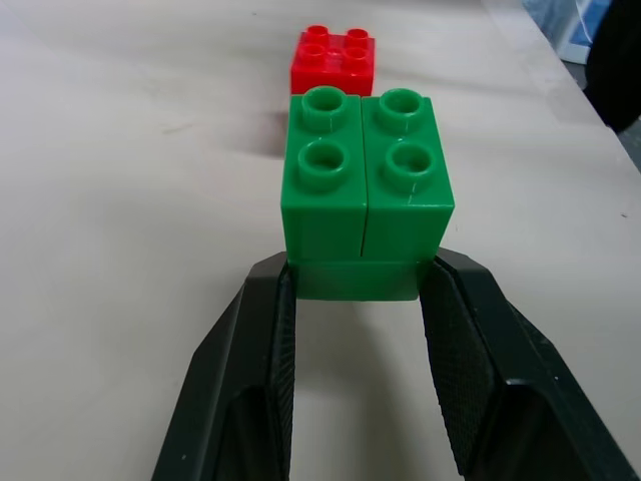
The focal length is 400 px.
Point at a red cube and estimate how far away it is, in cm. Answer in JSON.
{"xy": [337, 60], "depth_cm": 16.0}
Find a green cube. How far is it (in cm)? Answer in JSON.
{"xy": [324, 195], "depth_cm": 7.7}
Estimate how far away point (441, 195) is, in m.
0.076
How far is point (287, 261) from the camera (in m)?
0.090
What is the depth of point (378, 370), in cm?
10.2
